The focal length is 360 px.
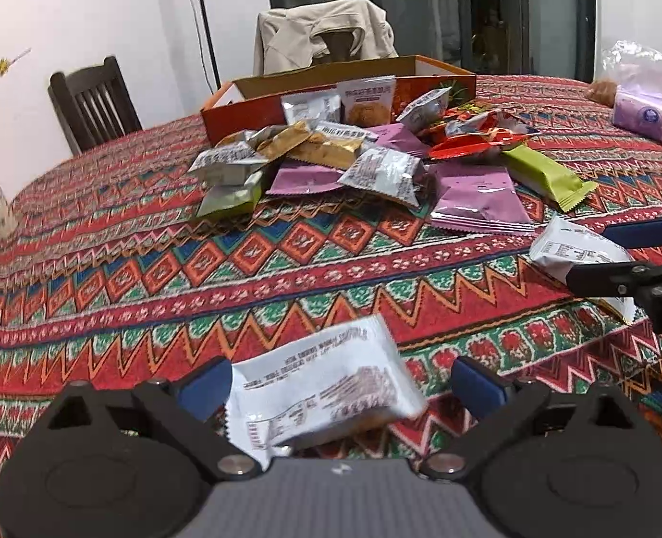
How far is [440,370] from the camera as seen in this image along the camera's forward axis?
15.5 cm

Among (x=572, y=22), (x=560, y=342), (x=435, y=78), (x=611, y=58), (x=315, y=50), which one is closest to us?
(x=560, y=342)

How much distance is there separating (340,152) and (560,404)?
254mm

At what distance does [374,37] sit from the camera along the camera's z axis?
1.135m

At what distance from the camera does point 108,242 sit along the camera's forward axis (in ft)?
0.965

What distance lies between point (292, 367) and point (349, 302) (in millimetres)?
68

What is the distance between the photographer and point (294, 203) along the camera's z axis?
293mm

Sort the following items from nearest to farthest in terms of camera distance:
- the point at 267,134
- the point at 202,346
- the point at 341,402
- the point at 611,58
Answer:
the point at 341,402, the point at 202,346, the point at 267,134, the point at 611,58

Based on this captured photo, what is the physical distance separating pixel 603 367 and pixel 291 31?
53.57 inches

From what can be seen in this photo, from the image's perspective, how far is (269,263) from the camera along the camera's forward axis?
234mm

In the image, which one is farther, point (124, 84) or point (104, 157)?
point (124, 84)

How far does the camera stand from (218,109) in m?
0.356

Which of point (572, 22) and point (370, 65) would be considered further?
point (572, 22)

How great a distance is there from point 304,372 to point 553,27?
279.6 centimetres

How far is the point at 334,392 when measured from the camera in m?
0.123

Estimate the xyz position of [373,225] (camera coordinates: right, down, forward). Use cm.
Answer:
(3.0, -3.1, 25.2)

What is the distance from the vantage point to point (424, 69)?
1.657ft

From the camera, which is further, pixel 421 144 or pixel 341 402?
pixel 421 144

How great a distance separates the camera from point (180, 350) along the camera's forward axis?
184 millimetres

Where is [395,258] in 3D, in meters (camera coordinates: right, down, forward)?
(0.040, -0.007, 0.221)

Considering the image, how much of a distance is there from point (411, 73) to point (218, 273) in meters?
0.519

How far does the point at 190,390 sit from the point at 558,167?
1.028ft

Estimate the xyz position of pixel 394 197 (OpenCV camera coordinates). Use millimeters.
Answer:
(45, -51, 248)
